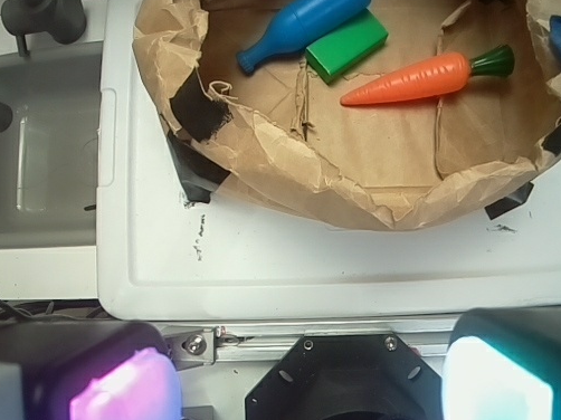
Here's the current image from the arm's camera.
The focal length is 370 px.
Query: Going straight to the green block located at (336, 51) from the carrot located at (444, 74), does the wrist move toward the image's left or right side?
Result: Left.
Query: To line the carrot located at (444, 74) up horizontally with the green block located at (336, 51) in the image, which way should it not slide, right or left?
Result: Right.
